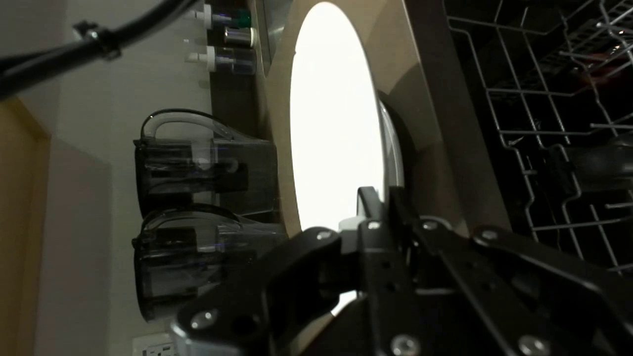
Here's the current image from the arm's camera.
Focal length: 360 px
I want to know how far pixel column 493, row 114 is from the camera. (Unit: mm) 418
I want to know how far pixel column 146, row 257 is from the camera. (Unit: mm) 588
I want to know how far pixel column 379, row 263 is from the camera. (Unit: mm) 99
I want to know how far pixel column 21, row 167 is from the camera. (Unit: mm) 693
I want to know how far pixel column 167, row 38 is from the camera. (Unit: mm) 934
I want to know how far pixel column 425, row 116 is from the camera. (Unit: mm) 281
